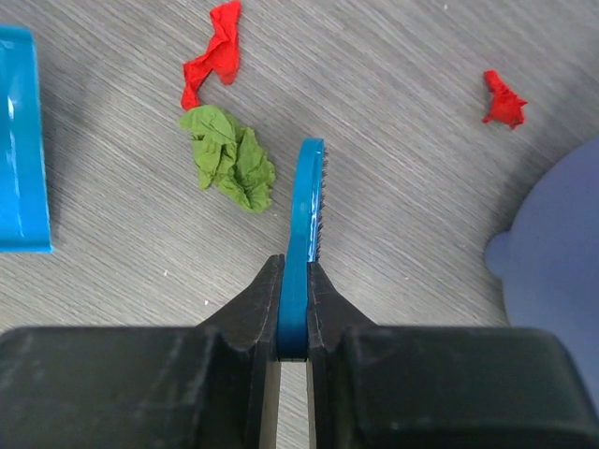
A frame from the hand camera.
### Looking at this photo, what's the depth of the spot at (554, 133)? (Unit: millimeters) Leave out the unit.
267

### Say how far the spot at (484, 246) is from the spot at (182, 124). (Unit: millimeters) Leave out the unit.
228

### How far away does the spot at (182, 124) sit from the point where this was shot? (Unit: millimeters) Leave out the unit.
221

